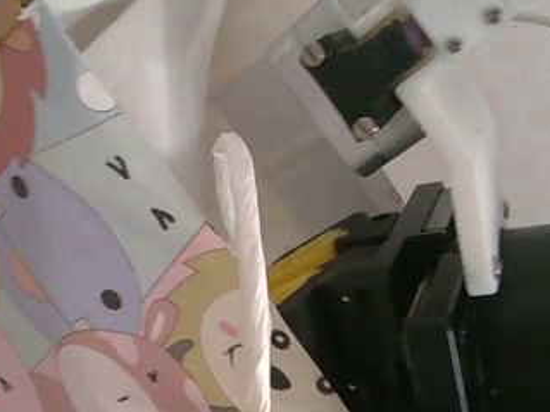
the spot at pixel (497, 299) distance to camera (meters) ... 0.161
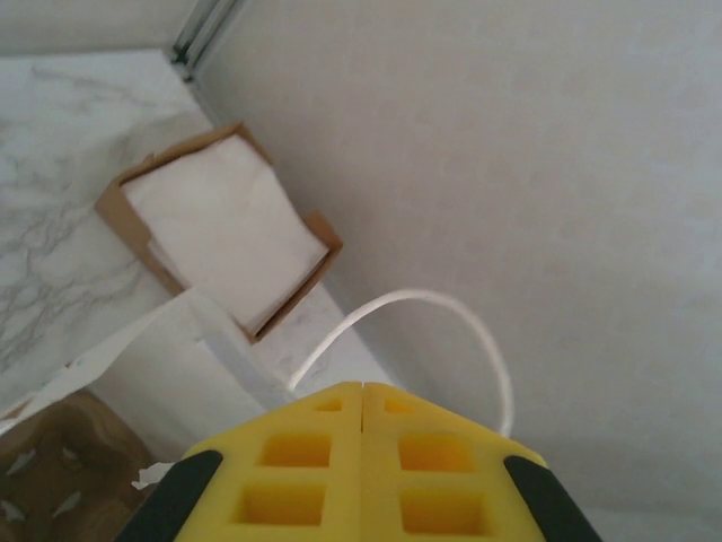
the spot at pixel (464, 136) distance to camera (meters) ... 0.512
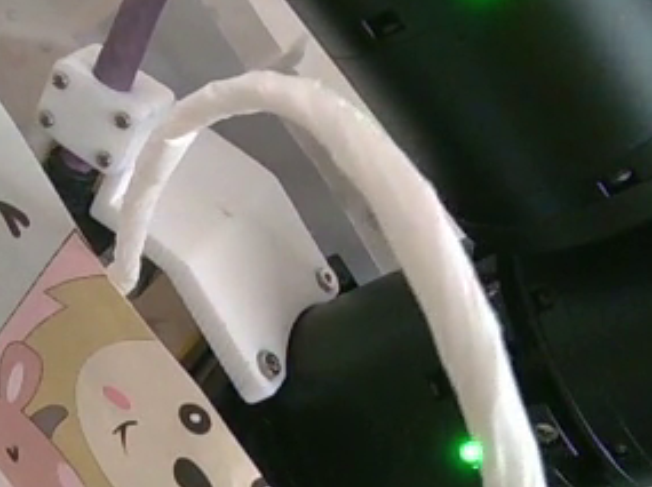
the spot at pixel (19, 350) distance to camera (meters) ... 0.143
